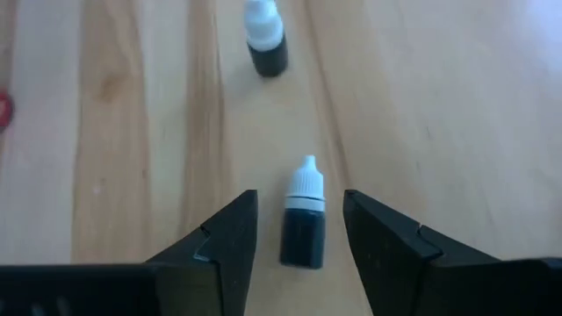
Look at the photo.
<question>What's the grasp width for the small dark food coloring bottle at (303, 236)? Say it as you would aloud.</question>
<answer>Seventeen millimetres</answer>
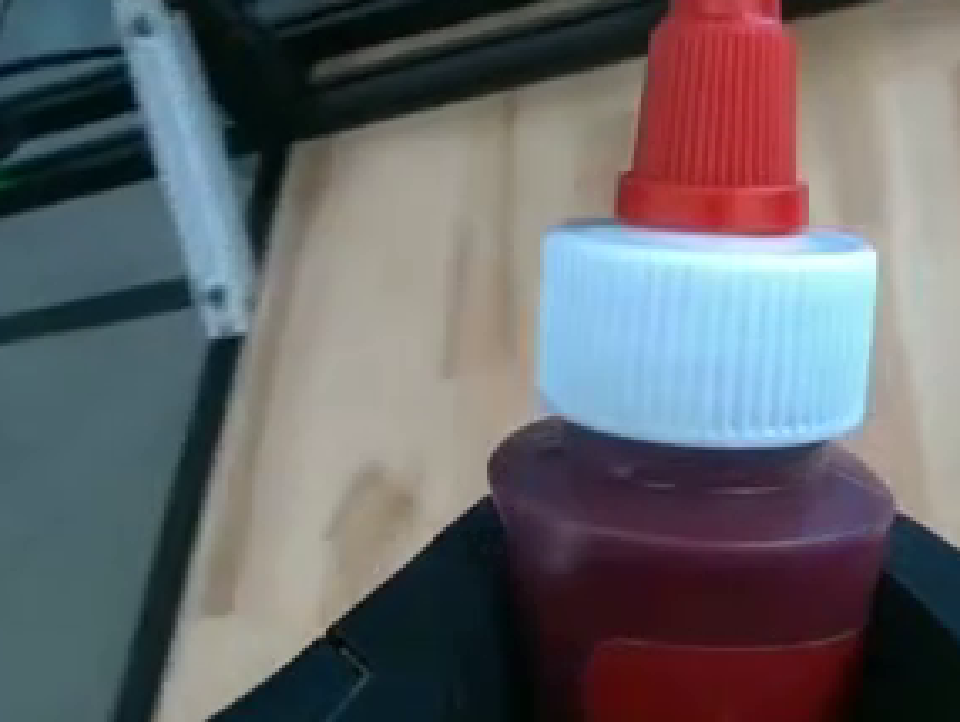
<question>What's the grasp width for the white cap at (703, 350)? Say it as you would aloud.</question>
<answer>Sixteen millimetres</answer>
